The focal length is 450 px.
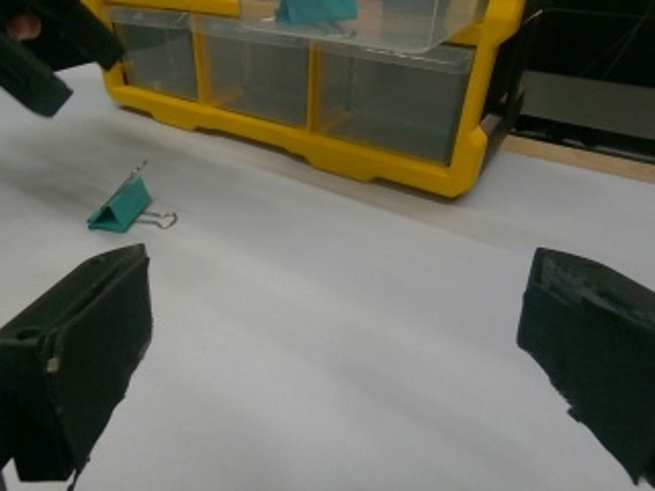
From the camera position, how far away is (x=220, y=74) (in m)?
0.393

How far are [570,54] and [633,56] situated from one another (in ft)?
0.663

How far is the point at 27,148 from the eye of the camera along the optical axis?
1.276 feet

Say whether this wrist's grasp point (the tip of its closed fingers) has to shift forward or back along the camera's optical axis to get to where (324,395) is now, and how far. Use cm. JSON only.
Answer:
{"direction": "forward", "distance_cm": 8.4}

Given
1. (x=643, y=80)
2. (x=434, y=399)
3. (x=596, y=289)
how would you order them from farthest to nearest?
(x=643, y=80)
(x=434, y=399)
(x=596, y=289)

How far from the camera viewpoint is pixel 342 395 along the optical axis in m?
0.197

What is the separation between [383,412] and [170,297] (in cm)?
12.9

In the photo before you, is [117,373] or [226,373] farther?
[226,373]

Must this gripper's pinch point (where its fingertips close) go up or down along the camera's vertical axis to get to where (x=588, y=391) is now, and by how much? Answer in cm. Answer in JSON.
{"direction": "down", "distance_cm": 1.8}

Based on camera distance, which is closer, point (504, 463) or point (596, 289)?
point (596, 289)

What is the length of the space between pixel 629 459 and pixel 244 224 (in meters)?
0.257

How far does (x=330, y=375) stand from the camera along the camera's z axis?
206 millimetres

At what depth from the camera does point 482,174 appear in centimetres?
37.1

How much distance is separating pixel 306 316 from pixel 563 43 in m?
1.986

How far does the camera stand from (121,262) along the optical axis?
0.084 m

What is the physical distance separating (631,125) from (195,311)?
5.286 feet

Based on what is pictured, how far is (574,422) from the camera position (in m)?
0.192

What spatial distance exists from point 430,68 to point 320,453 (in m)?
0.244

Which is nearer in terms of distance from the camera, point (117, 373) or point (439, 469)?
point (117, 373)

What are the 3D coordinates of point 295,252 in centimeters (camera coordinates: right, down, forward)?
(-2.0, 0.4, 27.9)

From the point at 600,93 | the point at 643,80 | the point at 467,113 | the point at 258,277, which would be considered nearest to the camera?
the point at 258,277

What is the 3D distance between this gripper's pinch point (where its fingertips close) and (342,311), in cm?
13.0

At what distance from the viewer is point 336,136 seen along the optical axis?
1.183ft

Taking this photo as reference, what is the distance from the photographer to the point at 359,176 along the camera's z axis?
35.4 centimetres

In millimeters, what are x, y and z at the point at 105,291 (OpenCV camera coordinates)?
(-39, 8, 75)

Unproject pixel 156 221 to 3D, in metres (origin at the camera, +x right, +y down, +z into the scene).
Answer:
(-0.119, -0.016, 0.300)

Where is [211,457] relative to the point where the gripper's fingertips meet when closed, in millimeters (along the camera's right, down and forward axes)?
(-45, 77, 59)
